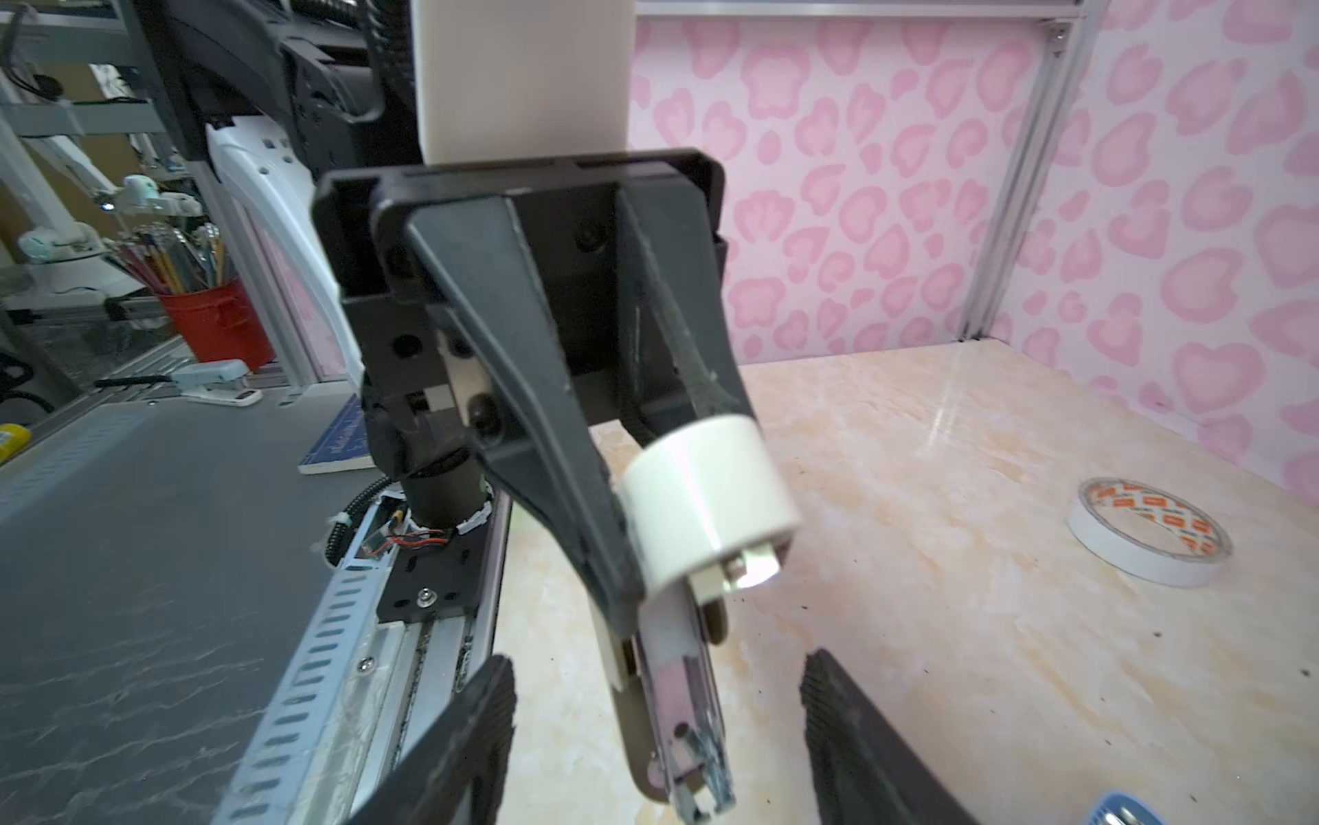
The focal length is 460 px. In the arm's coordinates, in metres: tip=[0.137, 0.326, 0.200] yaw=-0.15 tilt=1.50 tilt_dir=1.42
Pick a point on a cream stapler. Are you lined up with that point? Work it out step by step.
Cream stapler: pixel (705, 493)
Spot straight below the gripper: (651, 688)
Offset right in the image: about 0.009 m
Offset up in the image: about -0.011 m, after correcting for the viewing angle (in raw pixels, the point is above the landing spot)
Image right, in the arm's axes = (cos(yaw), sin(yaw)) = (cos(-0.15), sin(-0.15)) = (0.989, -0.149)
Image up, in the arm's axes = (-sin(yaw), cos(yaw)) = (0.149, 0.989)
Move = offset right * image right + offset up * image up = 0.009 * (0.989, -0.149) + (-0.011) * (0.149, 0.989) = (0.007, -0.012) m
Goal = tip + move = (0.137, 0.326) + (0.007, -0.012) = (0.144, 0.314) m
Length of the move = sqrt(0.007^2 + (-0.012)^2) = 0.014 m
Lined up (within 0.02 m)? 0.014 < 0.02, so yes
